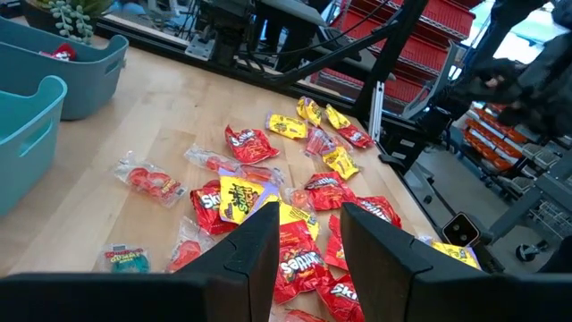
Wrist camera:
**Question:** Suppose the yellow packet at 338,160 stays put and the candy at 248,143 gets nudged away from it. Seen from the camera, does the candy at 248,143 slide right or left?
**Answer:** left

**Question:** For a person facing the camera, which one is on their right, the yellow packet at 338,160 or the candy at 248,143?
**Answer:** the candy

